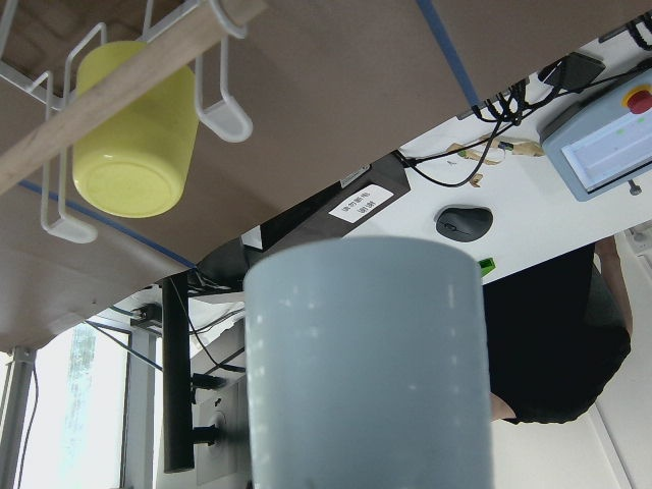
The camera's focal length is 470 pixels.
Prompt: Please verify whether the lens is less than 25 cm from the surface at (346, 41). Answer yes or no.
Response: no

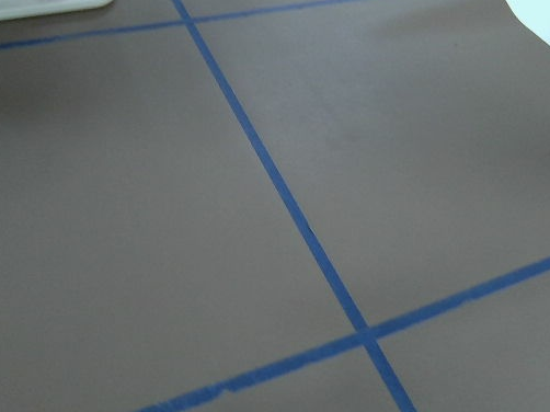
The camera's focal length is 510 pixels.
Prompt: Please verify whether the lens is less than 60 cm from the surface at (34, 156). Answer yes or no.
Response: yes

